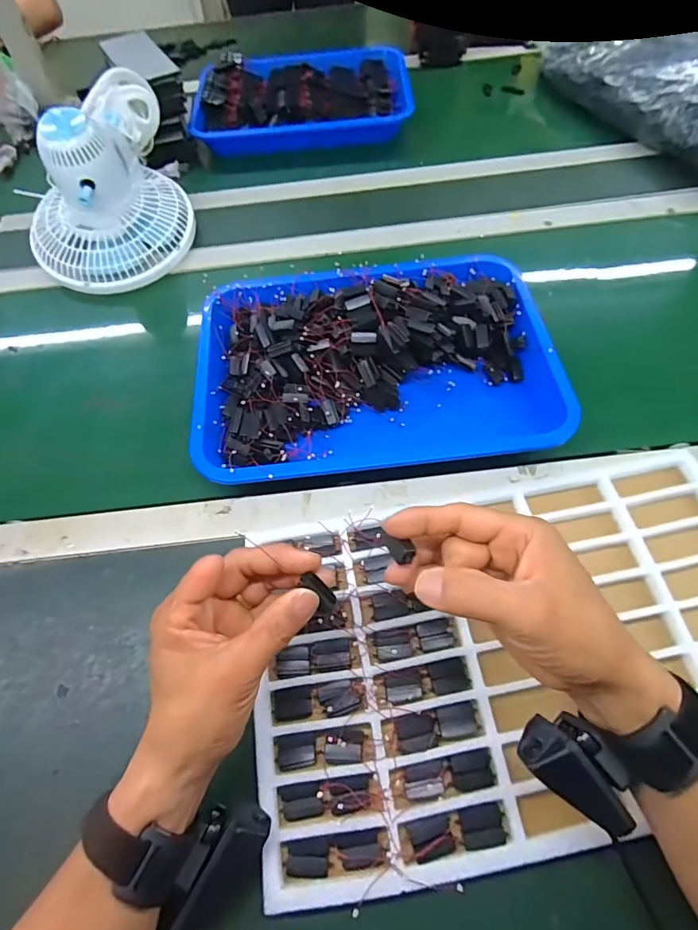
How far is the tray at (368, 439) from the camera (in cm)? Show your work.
Opposite edges: (188, 437), (577, 395)
Real span ≈ 41.2 cm
Apparent span = √((577 − 188)² + (437 − 395)²) = 391 px
Focal length ≈ 450 px
Depth = focal length × real span / apparent span = 450 × 41.2 / 391 = 47.4 cm
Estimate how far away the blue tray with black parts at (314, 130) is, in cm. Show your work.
Opposite edges: (189, 115), (413, 95)
Real span ≈ 38.6 cm
Apparent span = √((413 − 189)² + (115 − 95)²) = 225 px
Depth = focal length × real span / apparent span = 450 × 38.6 / 225 = 77.2 cm
